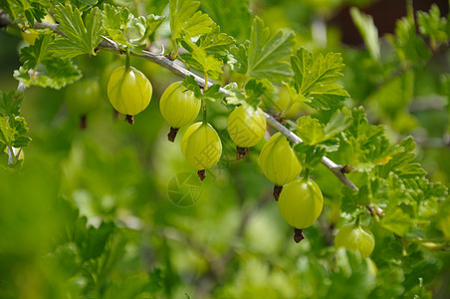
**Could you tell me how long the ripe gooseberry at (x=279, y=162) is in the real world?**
25 mm

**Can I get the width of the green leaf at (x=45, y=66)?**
27 mm

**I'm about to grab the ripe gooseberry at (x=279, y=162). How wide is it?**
15 mm

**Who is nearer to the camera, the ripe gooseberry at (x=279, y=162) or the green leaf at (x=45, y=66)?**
the ripe gooseberry

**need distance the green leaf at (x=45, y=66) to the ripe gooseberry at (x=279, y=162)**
122 mm

